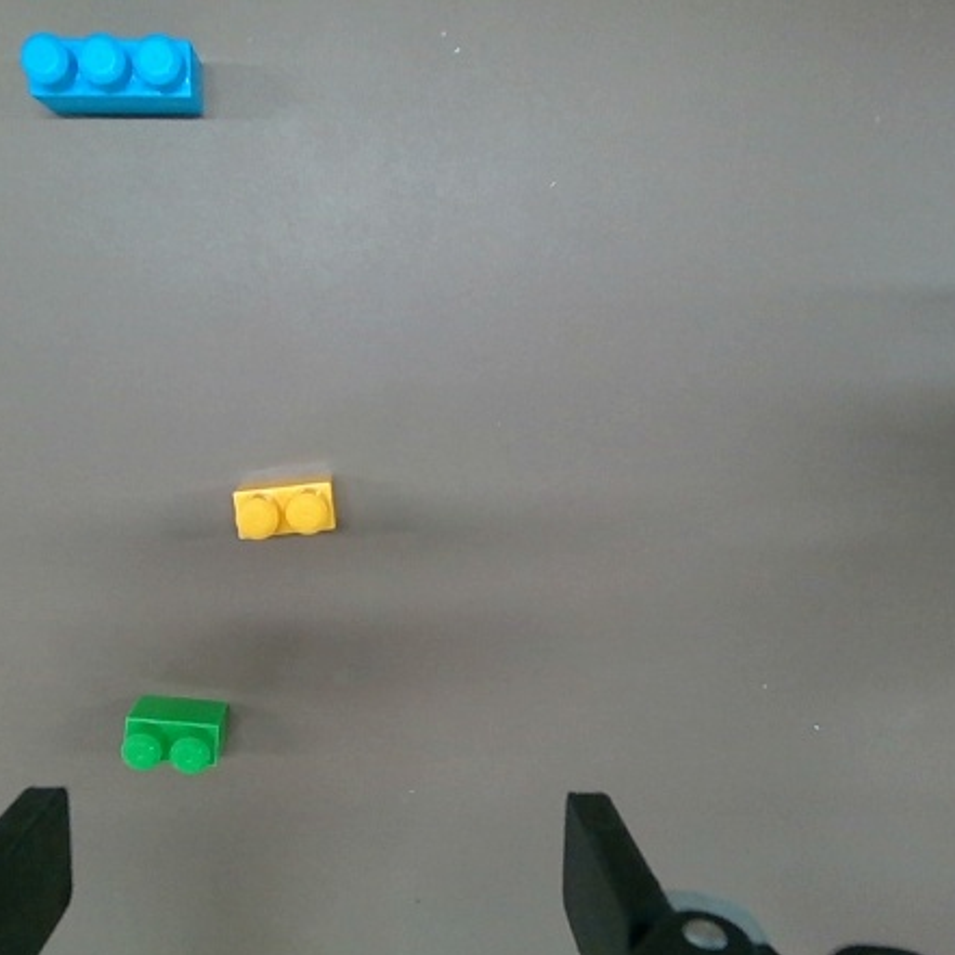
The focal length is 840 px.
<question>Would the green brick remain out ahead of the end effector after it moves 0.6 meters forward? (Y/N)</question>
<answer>N.</answer>
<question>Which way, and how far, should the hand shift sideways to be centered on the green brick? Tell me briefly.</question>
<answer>Roughly 0.121 meters to the left for the green brick.</answer>
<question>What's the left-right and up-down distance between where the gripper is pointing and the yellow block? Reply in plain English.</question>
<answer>0.054 meters to the left and 0.019 meters up to line up with the yellow block.</answer>
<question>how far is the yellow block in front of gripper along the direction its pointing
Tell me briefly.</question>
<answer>Still 0.369 meters.</answer>
